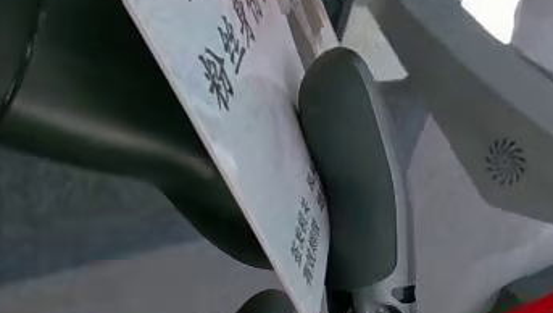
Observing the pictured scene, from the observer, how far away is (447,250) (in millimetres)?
2542

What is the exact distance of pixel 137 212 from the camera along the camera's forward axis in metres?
1.54

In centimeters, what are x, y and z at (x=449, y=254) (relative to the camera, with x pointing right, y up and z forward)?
(65.3, -36.7, 255.3)

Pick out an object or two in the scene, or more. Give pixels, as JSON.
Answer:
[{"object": "pale ID card", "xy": [226, 26]}]

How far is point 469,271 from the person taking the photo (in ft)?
9.09

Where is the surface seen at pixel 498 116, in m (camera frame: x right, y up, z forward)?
(0.410, 0.073, 1.257)

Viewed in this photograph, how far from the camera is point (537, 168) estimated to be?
3.954 ft

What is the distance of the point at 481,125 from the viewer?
4.236 ft

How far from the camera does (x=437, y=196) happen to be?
2.25 meters

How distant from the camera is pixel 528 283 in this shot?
3196mm

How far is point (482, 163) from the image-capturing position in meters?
1.30
